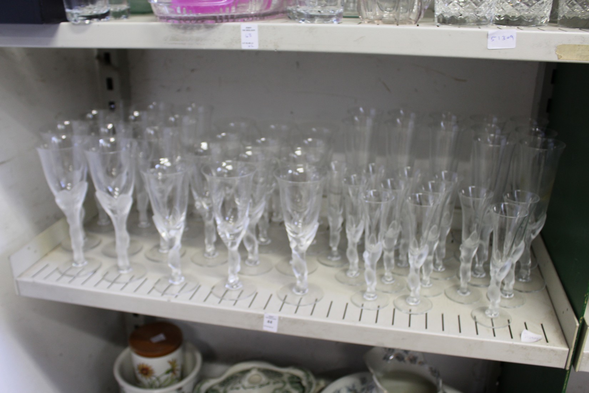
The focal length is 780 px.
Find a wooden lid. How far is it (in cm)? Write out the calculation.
Pixel: (155, 339)
Edges: (129, 343), (181, 335)
Apparent size = √((181 − 129)² + (343 − 335)²) = 53 px
Actual size ≈ 10.0 cm
Depth = focal length × actual size ÷ apparent size = 780 × 10.0 ÷ 53 = 147.2 cm
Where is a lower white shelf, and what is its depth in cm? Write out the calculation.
Pixel: (307, 319)
Edges: (15, 269), (575, 335)
Apparent size = √((575 − 15)² + (335 − 269)²) = 564 px
Actual size ≈ 85.2 cm
Depth = focal length × actual size ÷ apparent size = 780 × 85.2 ÷ 564 = 117.8 cm
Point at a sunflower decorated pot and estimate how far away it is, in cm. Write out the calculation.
Pixel: (156, 354)
Edges: (156, 322), (157, 387)
Apparent size = √((157 − 156)² + (387 − 322)²) = 65 px
Actual size ≈ 12.2 cm
Depth = focal length × actual size ÷ apparent size = 780 × 12.2 ÷ 65 = 146.4 cm
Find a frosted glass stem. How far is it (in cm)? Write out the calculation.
Pixel: (74, 218)
Edges: (72, 188), (79, 266)
Apparent size = √((79 − 72)² + (266 − 188)²) = 78 px
Actual size ≈ 12.7 cm
Depth = focal length × actual size ÷ apparent size = 780 × 12.7 ÷ 78 = 127.0 cm
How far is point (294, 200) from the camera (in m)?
1.15
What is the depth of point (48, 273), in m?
1.27
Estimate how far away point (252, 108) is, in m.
1.44
